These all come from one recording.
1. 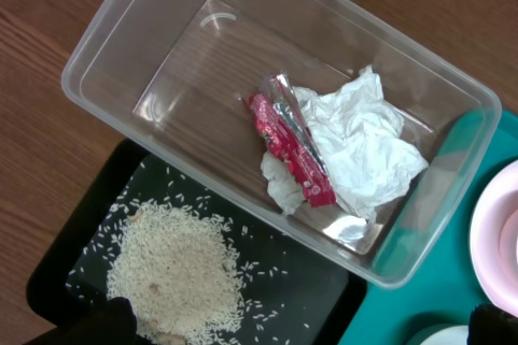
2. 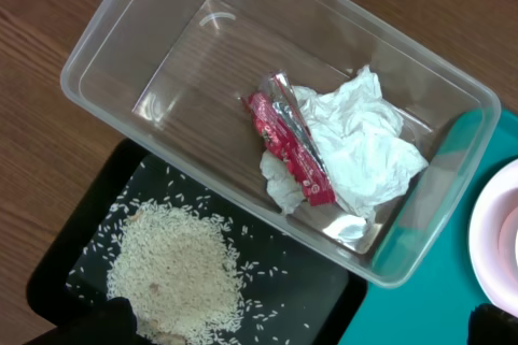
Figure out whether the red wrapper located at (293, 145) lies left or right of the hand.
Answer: left
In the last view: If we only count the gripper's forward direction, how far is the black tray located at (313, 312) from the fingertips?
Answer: 20.0 centimeters
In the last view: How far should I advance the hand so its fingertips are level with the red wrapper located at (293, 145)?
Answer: 23.9 centimeters
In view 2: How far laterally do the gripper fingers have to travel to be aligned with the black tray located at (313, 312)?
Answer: right by 1.0 centimeters
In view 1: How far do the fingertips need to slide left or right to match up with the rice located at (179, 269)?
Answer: left by 12.6 centimeters
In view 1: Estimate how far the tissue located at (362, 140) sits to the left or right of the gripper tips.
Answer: right by 5.6 centimeters
